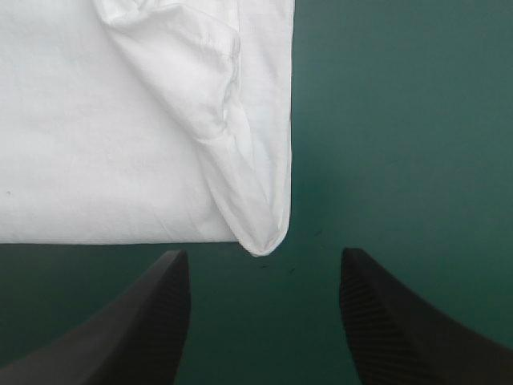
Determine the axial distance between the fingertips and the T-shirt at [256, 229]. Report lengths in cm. 13.0 cm forward.
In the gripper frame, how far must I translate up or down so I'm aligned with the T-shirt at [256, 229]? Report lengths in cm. 5.5 cm down.
